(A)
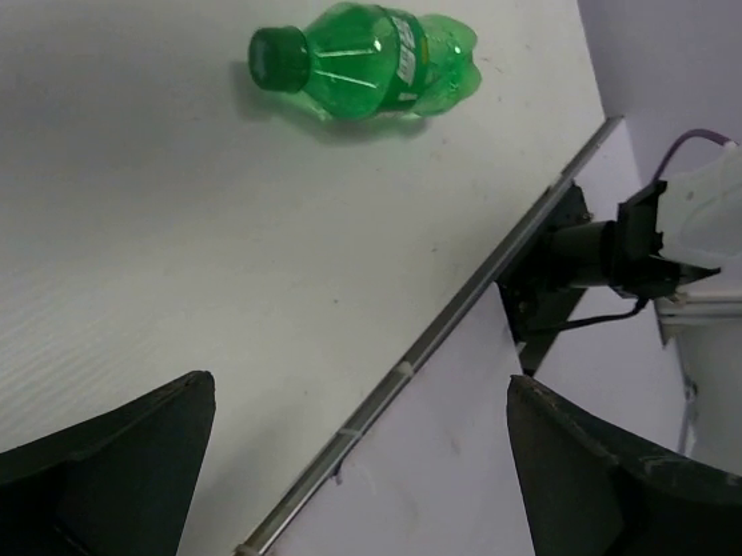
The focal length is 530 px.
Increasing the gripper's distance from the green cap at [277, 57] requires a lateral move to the right.
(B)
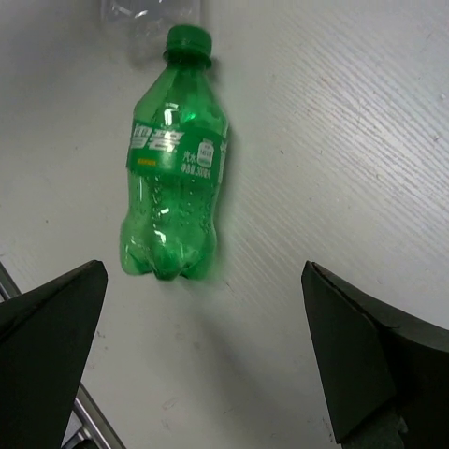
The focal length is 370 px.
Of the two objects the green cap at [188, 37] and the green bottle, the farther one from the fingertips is the green cap.
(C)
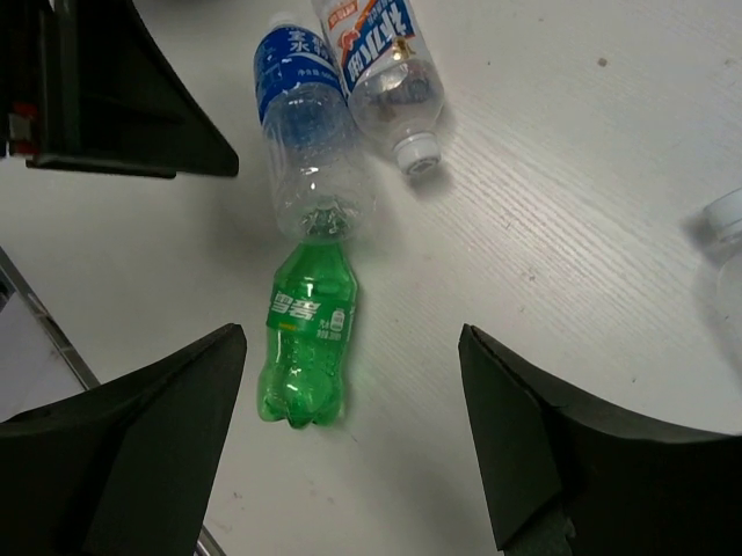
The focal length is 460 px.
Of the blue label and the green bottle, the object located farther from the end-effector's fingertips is the blue label.
